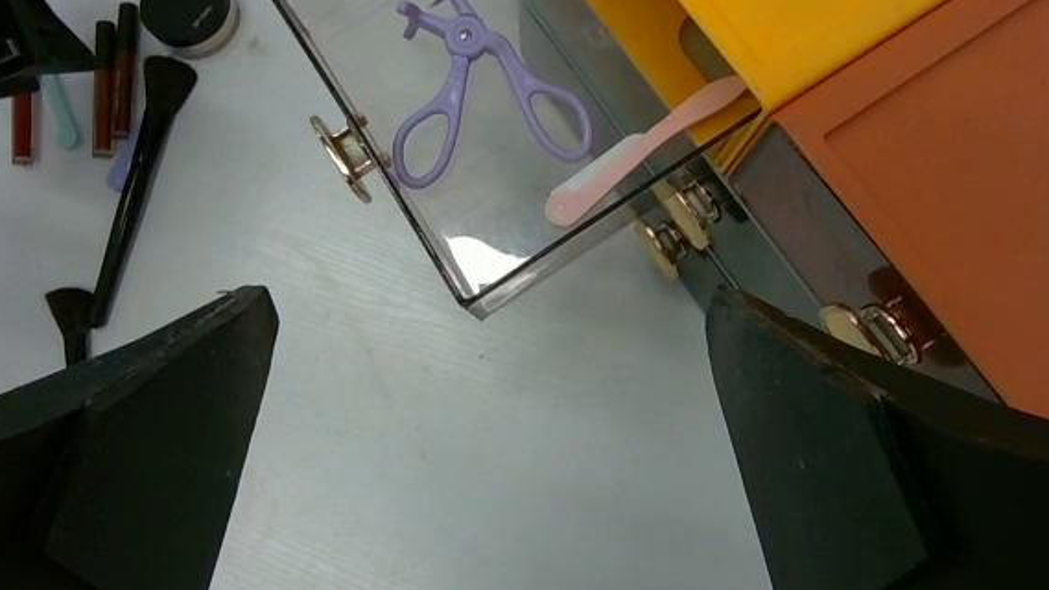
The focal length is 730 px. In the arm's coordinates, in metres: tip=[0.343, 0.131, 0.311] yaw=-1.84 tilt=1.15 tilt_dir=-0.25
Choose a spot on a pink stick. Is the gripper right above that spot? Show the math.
Pink stick: at (642, 157)
Spot straight below the gripper: (521, 381)
Offset right in the image ≈ 0.056 m
Offset up in the image ≈ 0.081 m
Image right, in the arm's axes = (cos(yaw), sin(yaw)) = (cos(-1.84), sin(-1.84)) = (-0.266, -0.964)
Image up, in the arm's axes = (-sin(yaw), cos(yaw)) = (0.964, -0.266)
Move = offset right * image right + offset up * image up = 0.056 * (-0.266, -0.964) + 0.081 * (0.964, -0.266) = (0.063, -0.076) m
Target = tip + move = (0.343, 0.131) + (0.063, -0.076) = (0.406, 0.055) m
Length of the move = sqrt(0.063^2 + (-0.076)^2) = 0.099 m
Lined up (within 0.02 m)? 0.099 >= 0.02, so no
